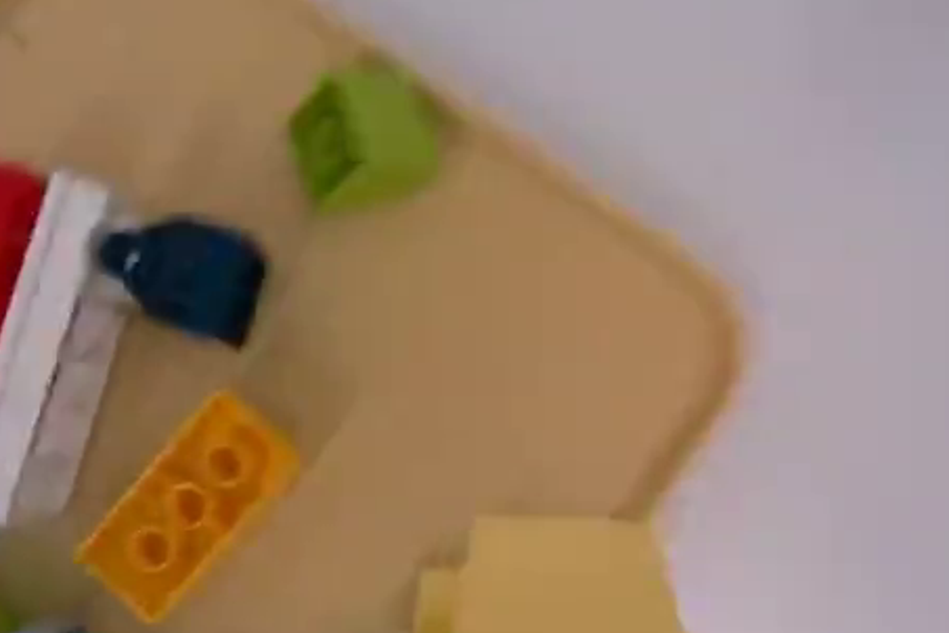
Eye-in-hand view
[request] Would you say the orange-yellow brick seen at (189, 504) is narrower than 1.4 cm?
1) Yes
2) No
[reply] 2
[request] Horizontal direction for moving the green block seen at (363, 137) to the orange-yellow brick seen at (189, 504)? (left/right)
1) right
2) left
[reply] 2
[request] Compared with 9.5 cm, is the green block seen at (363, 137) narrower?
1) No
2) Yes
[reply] 2
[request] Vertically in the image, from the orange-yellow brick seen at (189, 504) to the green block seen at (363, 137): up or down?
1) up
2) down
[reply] 1
